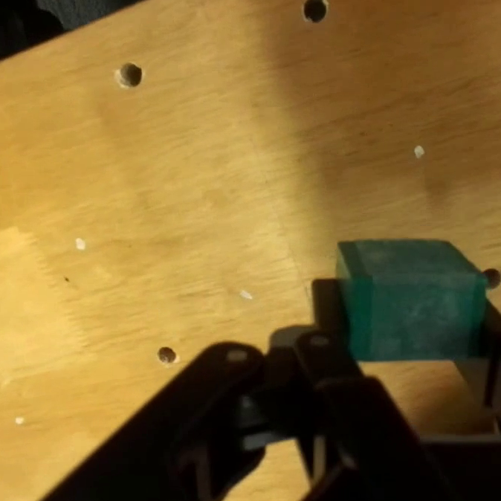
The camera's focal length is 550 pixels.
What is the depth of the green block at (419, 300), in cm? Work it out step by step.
Actual size ~ 3.7 cm
Endpoints: (343, 300), (485, 300)
Size in the image = 485 - 343 = 142 px
Distance from the camera = focal length * actual size / size in the image = 550 * 3.7 / 142 = 14.3 cm
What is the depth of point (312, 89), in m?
0.221
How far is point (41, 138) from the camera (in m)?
0.245
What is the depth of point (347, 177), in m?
0.232
